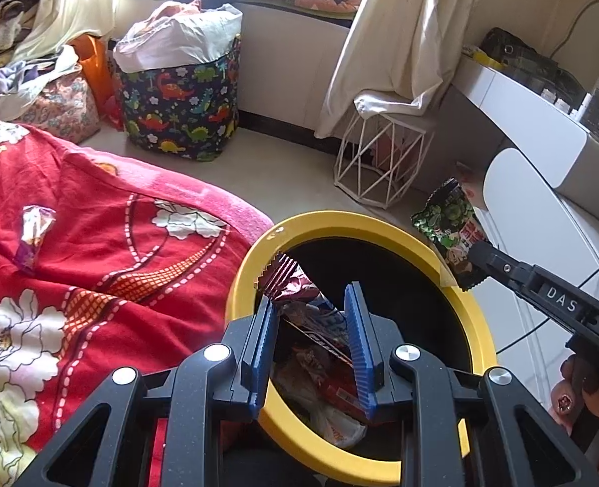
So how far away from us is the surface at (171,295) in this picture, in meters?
0.244 m
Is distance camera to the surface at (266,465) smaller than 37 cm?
yes
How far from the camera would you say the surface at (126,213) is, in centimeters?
28.6 cm
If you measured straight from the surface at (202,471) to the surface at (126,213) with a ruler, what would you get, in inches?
11.9 in
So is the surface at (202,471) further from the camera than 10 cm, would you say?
no
